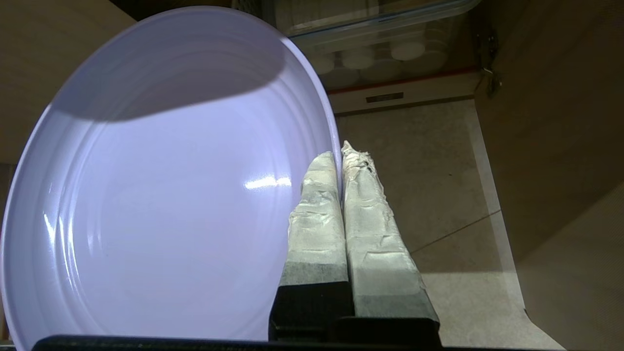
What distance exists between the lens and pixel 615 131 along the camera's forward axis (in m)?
0.249

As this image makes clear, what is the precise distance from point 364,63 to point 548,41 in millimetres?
277

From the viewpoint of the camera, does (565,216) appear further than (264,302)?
Yes

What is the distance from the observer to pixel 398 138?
0.678 meters

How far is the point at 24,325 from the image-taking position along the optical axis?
15.3cm

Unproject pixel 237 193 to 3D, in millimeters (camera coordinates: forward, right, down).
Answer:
(170, -41, 9)

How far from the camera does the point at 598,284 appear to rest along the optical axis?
31.4cm

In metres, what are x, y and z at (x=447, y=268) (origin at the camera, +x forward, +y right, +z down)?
(0.612, 0.266, 0.181)

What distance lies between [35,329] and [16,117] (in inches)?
21.64

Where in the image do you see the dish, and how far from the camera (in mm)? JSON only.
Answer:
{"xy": [160, 195], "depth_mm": 182}

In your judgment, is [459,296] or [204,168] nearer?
[204,168]

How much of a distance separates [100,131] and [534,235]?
1.721 ft

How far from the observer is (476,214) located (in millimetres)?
613

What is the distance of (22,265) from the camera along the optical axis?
0.166 metres

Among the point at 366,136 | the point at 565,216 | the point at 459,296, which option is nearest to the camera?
the point at 565,216

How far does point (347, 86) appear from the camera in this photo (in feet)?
2.016

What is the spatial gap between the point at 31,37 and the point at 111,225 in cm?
28.0

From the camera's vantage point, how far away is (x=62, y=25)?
305 mm
